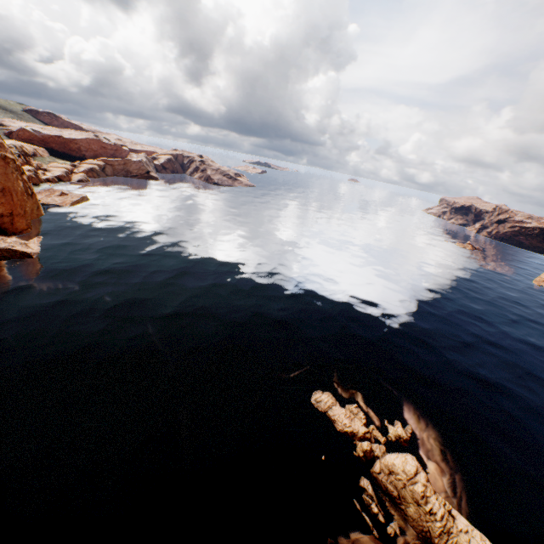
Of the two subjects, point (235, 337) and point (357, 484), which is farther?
point (235, 337)

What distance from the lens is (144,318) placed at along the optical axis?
112 ft

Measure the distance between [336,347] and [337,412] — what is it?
1076cm

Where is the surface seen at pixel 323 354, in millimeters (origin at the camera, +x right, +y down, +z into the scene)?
(6410, 10331, 33906)

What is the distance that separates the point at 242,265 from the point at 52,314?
3023 centimetres

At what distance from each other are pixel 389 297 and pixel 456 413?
25498 mm

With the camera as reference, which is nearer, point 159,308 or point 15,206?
point 159,308

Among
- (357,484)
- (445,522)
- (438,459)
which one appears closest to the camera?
(445,522)

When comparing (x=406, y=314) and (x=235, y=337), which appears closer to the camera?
(x=235, y=337)

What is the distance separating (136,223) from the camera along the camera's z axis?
210 feet

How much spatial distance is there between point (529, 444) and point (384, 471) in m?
17.9

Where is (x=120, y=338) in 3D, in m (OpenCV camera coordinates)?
(-16.86, 7.41, 30.22)

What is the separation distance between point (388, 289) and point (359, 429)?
36.8m

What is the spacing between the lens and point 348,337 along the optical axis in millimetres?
38312

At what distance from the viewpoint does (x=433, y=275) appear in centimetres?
6875

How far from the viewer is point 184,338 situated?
105ft

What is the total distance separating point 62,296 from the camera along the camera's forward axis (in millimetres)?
35125

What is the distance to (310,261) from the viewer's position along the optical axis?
62406mm

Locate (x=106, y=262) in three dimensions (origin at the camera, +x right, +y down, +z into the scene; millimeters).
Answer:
(-27428, -1622, 45125)

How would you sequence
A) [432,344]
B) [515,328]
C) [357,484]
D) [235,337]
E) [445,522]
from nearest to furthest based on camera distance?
1. [445,522]
2. [357,484]
3. [235,337]
4. [432,344]
5. [515,328]

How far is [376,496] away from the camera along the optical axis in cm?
2044

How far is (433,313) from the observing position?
49844mm

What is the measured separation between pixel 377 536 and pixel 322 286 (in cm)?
3649
